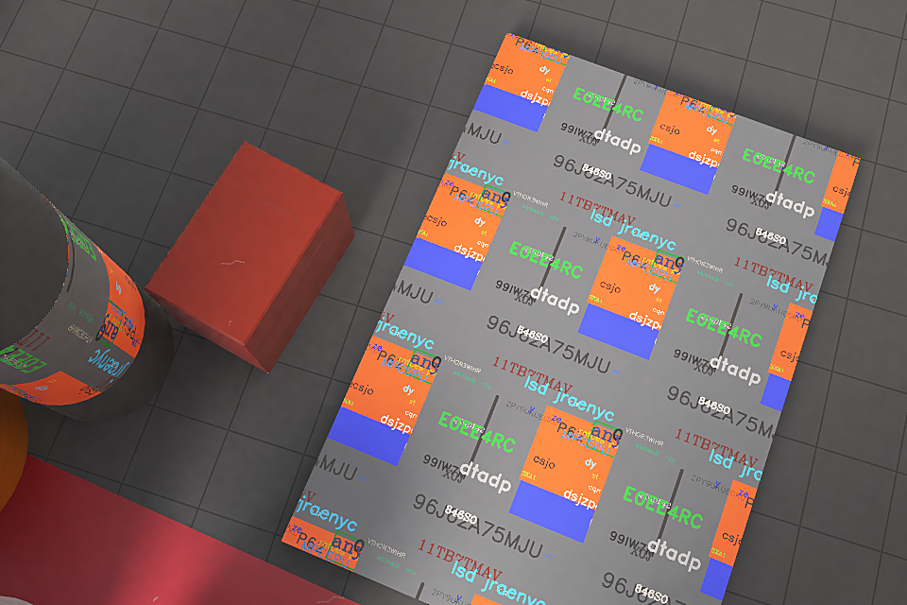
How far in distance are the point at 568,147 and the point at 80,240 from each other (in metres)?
0.208

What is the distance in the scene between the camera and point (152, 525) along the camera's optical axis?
0.381 meters

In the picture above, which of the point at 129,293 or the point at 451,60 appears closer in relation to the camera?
the point at 129,293

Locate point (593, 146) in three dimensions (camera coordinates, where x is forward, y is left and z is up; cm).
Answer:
(41.7, -6.1, 6.8)

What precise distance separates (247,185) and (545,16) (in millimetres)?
171

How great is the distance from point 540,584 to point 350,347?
123 mm

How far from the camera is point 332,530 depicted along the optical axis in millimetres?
371

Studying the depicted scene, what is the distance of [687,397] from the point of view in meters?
0.386

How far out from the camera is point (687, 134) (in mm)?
418

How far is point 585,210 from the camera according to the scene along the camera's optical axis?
40.8cm

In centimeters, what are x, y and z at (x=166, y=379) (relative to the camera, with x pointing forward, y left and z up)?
(39.8, 12.0, -3.2)

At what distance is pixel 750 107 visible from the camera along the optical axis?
433 mm

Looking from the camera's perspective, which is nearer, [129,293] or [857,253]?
[129,293]

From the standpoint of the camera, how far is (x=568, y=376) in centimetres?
38.8

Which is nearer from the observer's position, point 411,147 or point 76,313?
point 76,313

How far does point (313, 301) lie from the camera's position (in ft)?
1.328

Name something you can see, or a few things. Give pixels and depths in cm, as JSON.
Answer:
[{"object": "block", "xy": [254, 256], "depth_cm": 36.0}]

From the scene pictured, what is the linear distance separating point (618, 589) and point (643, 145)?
0.614 feet
